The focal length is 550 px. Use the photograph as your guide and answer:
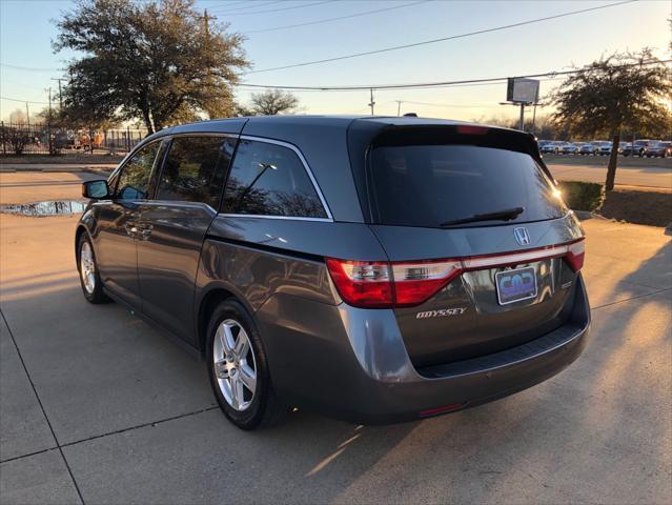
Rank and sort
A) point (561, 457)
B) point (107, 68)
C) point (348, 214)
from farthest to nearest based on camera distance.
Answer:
1. point (107, 68)
2. point (561, 457)
3. point (348, 214)

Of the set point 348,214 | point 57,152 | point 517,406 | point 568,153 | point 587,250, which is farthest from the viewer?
point 568,153

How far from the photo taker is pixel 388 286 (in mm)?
2357

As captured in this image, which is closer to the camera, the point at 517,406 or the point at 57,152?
the point at 517,406

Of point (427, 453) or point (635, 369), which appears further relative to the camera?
point (635, 369)

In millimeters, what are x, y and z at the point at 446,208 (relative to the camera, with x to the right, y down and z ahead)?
(528, -209, 2605)

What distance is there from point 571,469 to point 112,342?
138 inches

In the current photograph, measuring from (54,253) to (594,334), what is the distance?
698 cm

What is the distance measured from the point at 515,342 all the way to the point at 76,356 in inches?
128

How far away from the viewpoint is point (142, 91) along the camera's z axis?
27188 millimetres

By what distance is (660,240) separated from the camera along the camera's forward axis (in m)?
9.57

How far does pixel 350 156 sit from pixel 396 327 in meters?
0.83

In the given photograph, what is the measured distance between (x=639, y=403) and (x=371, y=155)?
2522 millimetres

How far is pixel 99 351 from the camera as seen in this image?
4277mm

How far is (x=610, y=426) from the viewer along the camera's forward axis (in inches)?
129

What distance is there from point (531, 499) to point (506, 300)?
95 centimetres

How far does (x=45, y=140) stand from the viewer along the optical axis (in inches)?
1692

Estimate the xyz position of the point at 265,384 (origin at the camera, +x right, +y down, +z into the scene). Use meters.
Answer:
(-0.37, 0.70, 2.88)

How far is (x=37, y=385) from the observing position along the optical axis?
3676 mm

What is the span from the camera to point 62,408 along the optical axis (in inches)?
133

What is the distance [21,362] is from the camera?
159 inches

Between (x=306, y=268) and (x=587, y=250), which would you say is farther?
(x=587, y=250)

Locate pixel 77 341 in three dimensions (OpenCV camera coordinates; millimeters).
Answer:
(-2128, 731, 4484)
